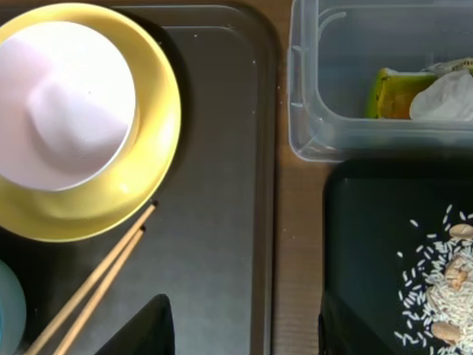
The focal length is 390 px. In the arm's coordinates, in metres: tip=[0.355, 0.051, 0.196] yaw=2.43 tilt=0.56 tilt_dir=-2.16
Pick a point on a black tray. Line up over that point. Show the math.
Black tray: at (200, 262)
Spot straight below the gripper: (258, 264)
Gap right in the picture ≈ -0.045 m
Gap up in the picture ≈ 0.001 m
Picture right, in the arm's axes = (cos(yaw), sin(yaw)) = (cos(2.43), sin(2.43)) = (-0.757, 0.653)
Picture up, in the arm's axes = (-sin(yaw), cos(yaw)) = (-0.653, -0.757)
Move = gap right * picture right + gap up * picture up = -0.045 * (-0.757, 0.653) + 0.001 * (-0.653, -0.757) = (0.033, -0.030) m
Target = tip + move = (0.355, 0.051) + (0.033, -0.030) = (0.388, 0.021) m
Length of the move = sqrt(0.033^2 + (-0.030)^2) = 0.045 m
Lined up before the move (within 0.02 m)? 0.045 >= 0.02, so no
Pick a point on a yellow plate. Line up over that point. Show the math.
Yellow plate: at (48, 216)
Spot straight below the gripper: (258, 264)
Gap right in the picture ≈ -0.166 m
Gap up in the picture ≈ 0.035 m
Picture right, in the arm's axes = (cos(yaw), sin(yaw)) = (cos(2.43), sin(2.43)) = (-0.757, 0.653)
Picture up, in the arm's axes = (-sin(yaw), cos(yaw)) = (-0.653, -0.757)
Move = gap right * picture right + gap up * picture up = -0.166 * (-0.757, 0.653) + 0.035 * (-0.653, -0.757) = (0.103, -0.135) m
Target = tip + move = (0.355, 0.051) + (0.103, -0.135) = (0.458, -0.084) m
Length of the move = sqrt(0.103^2 + (-0.135)^2) = 0.170 m
Lined up before the move (within 0.02 m)? 0.170 >= 0.02, so no
